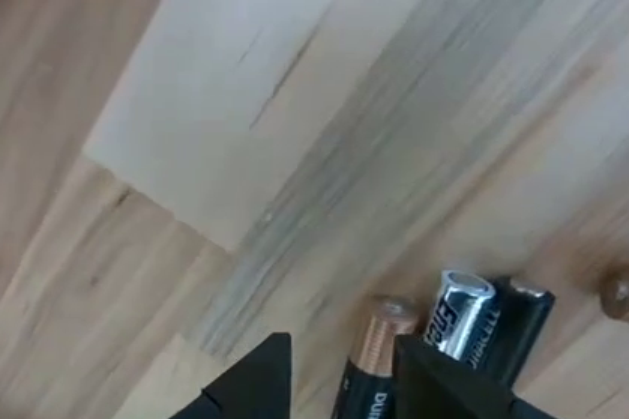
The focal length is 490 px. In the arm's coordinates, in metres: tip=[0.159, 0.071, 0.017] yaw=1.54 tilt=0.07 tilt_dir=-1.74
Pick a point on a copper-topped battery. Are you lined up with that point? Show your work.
Copper-topped battery: at (392, 314)
Going straight down, the gripper lands at: (345, 319)
Gap right in the picture ≈ 0.011 m
Gap up in the picture ≈ 0.005 m
Picture right, in the arm's axes = (cos(yaw), sin(yaw)) = (cos(1.54), sin(1.54)) = (0.031, 1.000)
Picture up, in the arm's axes = (-sin(yaw), cos(yaw)) = (-1.000, 0.031)
Move = gap right × picture right + gap up × picture up = 0.011 × (0.031, 1.000) + 0.005 × (-1.000, 0.031) = (-0.005, 0.011) m
Goal = tip + move = (0.159, 0.071) + (-0.005, 0.011) = (0.154, 0.082) m
Length of the move = √((-0.005)² + 0.011²) = 0.012 m
Lined up (within 0.02 m)? 0.012 < 0.02, so yes
